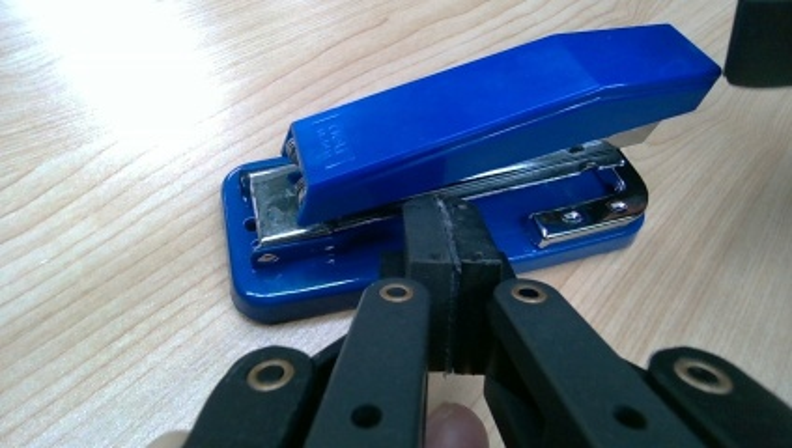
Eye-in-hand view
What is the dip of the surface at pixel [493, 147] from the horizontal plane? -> About 83°
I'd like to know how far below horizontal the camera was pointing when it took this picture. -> About 55°
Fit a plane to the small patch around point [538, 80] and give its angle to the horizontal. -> About 16°
